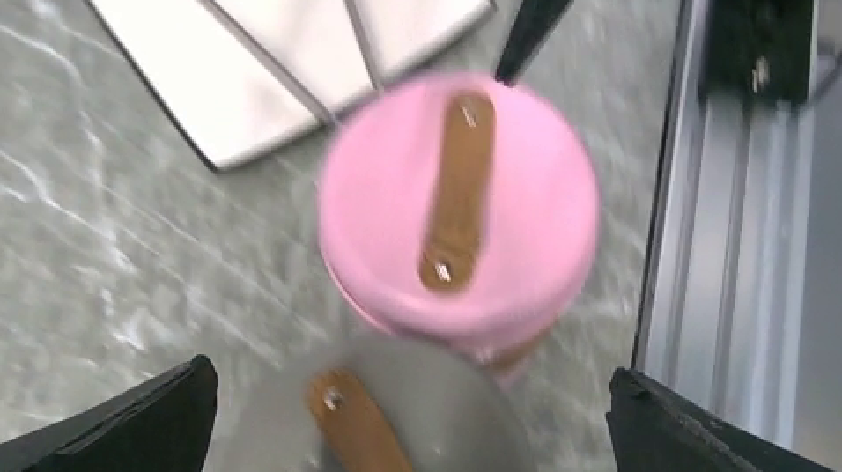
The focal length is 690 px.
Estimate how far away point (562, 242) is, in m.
0.249
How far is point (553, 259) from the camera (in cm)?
24.7
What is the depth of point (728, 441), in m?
0.101
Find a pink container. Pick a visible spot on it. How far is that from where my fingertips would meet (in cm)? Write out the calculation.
Where the fingertips would meet: at (410, 380), depth ≈ 14.9 cm
Pink container: at (462, 198), depth ≈ 24.4 cm
Forward = object depth - fingertip depth = 24.4 - 14.9 = 9.5 cm
Right of the fingertips ≈ 1.5 cm
Down from the fingertips ≈ -5.3 cm
Straight-line distance = sqrt(forward^2 + right^2 + down^2) = sqrt(9.5^2 + 1.5^2 + (-5.3)^2) = 11.0 cm
